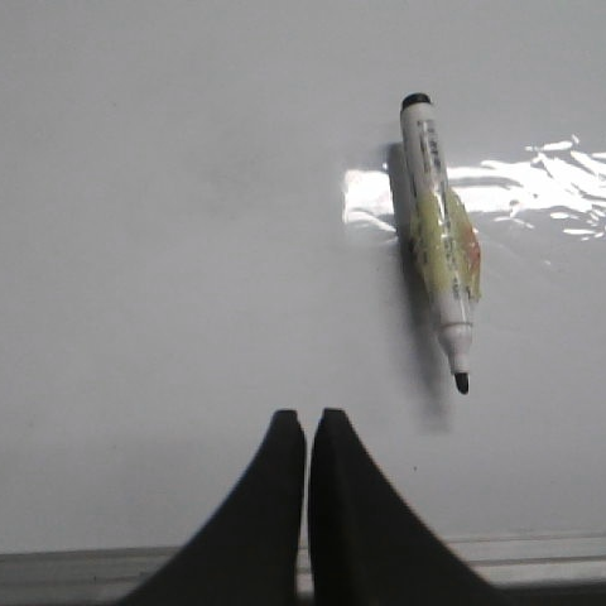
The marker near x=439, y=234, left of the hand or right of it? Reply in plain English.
My answer: right.

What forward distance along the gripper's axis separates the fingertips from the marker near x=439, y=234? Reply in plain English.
Around 144 mm to go.

